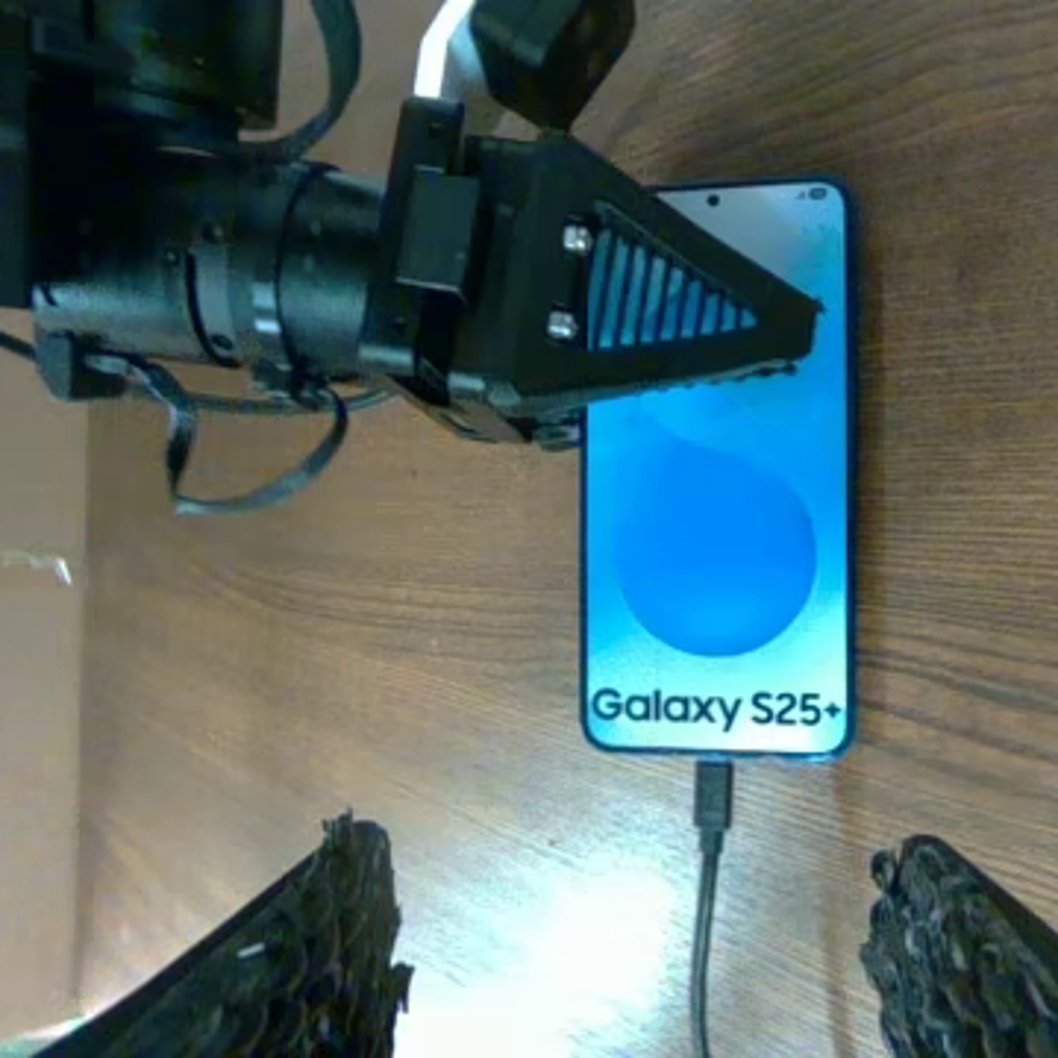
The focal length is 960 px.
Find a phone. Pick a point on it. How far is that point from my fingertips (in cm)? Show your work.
Where the fingertips would meet: at (647, 875), depth ≈ 9.5 cm
Phone: at (712, 459), depth ≈ 26.8 cm
Ahead = object depth - fingertip depth = 26.8 - 9.5 = 17.3 cm
Right of the fingertips ≈ 1.8 cm
Down from the fingertips ≈ -5.3 cm
Total distance = √(ahead² + right² + down²) = √(17.3² + 1.8² + (-5.3)²) = 18.2 cm
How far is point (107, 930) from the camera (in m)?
0.758
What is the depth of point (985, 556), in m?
0.237
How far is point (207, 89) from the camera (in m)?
0.233
